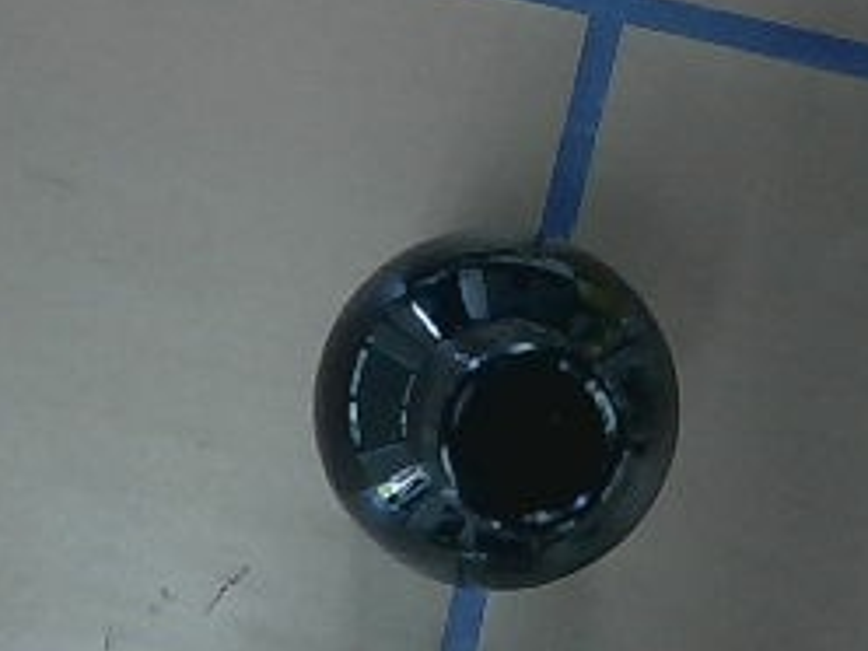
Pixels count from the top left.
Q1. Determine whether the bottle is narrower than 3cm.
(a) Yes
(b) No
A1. (b) No

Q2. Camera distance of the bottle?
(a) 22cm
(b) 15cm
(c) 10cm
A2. (a) 22cm

